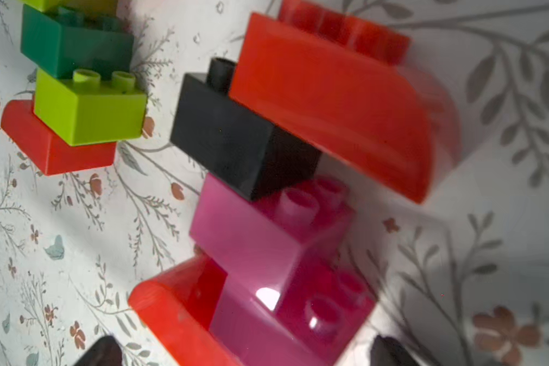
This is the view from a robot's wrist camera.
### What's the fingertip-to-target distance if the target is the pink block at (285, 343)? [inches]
0.6 inches.

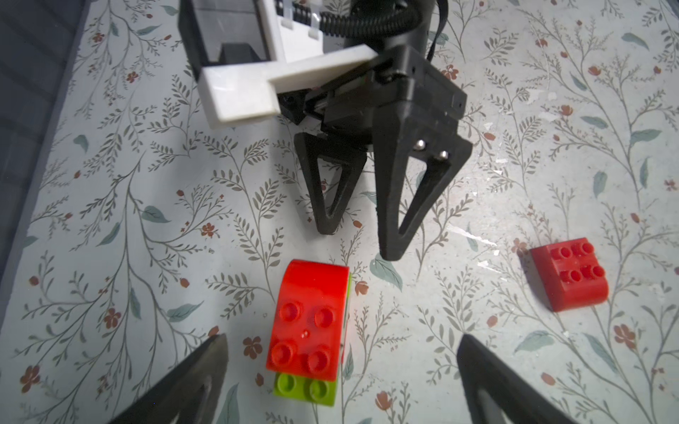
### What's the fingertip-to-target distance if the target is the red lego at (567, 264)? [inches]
7.5 inches.

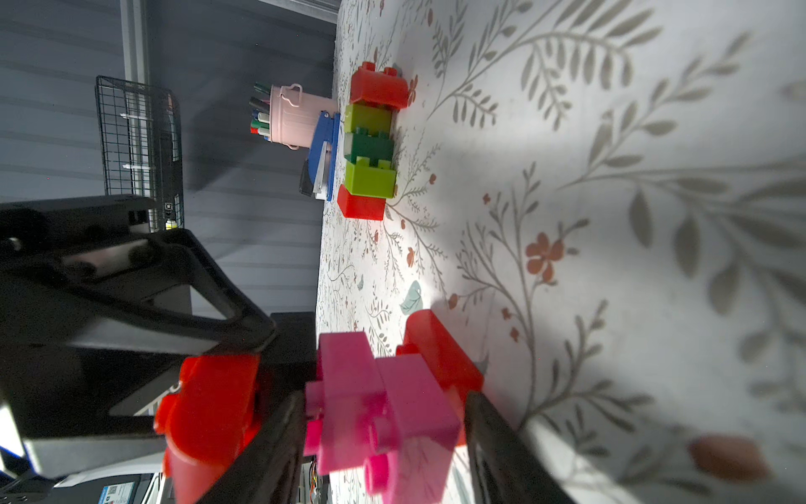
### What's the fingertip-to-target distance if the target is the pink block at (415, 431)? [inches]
0.6 inches.

